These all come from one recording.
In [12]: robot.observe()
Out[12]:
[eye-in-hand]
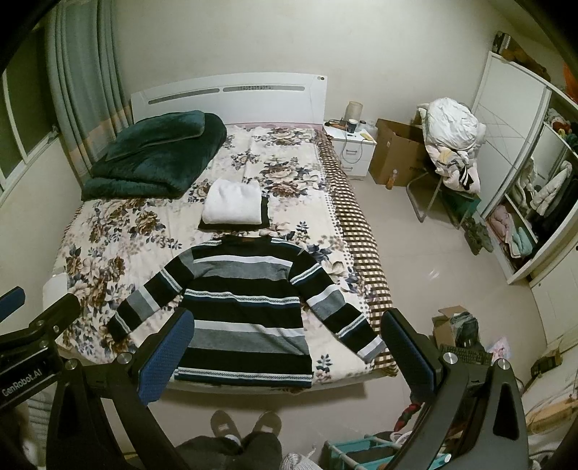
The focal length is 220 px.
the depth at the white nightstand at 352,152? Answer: 168 centimeters
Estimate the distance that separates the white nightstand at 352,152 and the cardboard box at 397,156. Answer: 43 centimeters
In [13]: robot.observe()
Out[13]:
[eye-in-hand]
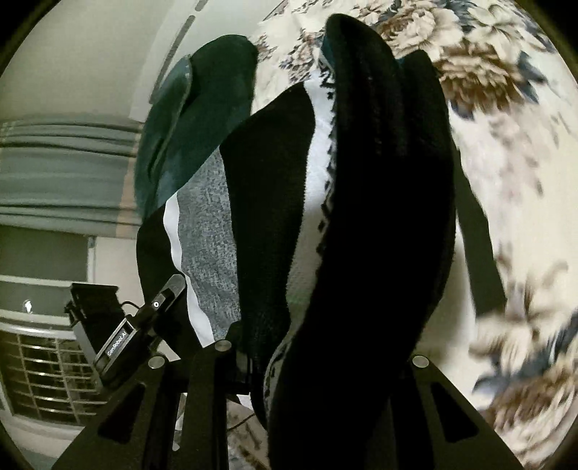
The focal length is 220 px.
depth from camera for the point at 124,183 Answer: 115 centimeters
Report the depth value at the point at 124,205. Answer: 113 centimeters
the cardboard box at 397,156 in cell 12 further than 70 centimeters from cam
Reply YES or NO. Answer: YES
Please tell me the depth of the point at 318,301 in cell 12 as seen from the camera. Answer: 73 centimeters
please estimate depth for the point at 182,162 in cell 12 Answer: 103 centimeters
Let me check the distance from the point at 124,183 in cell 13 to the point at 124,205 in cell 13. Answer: 16 centimeters
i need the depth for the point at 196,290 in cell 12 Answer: 74 centimeters
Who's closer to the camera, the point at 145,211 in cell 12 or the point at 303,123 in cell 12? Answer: the point at 145,211 in cell 12
